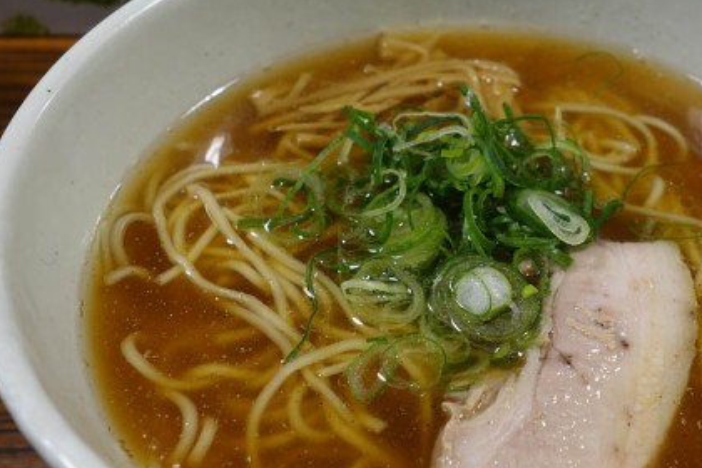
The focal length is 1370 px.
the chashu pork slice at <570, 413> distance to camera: 10.6 inches.
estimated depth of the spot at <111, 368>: 10.9 inches.
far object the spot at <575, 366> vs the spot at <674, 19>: The spot at <674, 19>.
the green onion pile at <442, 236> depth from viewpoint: 11.3 inches.
